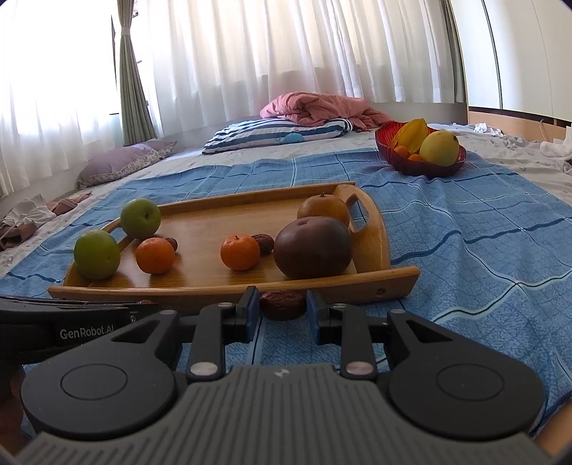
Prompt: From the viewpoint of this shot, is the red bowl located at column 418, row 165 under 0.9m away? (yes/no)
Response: Yes

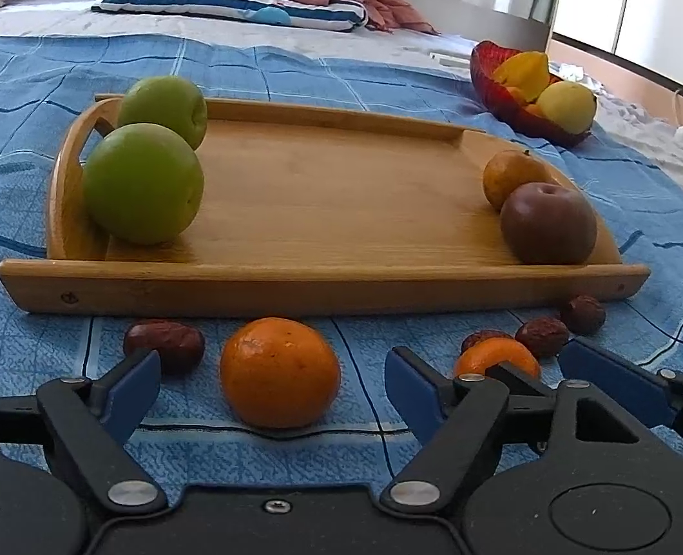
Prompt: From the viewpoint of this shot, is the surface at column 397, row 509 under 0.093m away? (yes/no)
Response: Yes

